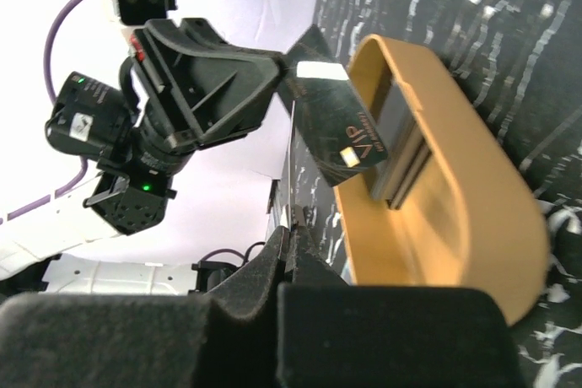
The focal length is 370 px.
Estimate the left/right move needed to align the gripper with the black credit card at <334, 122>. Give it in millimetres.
Approximately 23mm right.
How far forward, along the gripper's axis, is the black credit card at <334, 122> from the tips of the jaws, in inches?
It's 3.1in.
